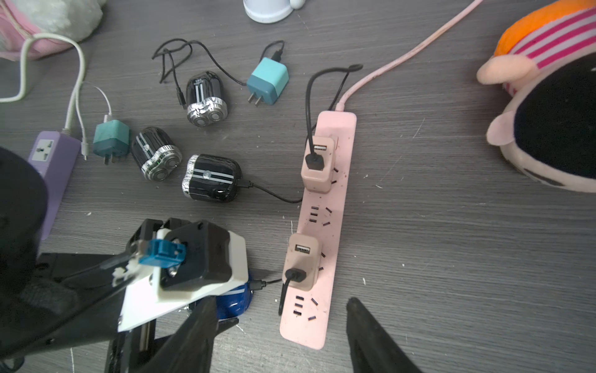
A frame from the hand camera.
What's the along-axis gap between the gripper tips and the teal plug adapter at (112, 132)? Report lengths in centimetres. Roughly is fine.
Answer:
approx. 26 cm
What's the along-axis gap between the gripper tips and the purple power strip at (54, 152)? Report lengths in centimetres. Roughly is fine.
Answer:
approx. 25 cm
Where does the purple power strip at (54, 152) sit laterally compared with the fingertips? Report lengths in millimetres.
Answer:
367 mm to the left
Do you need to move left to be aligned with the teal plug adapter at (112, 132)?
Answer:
yes
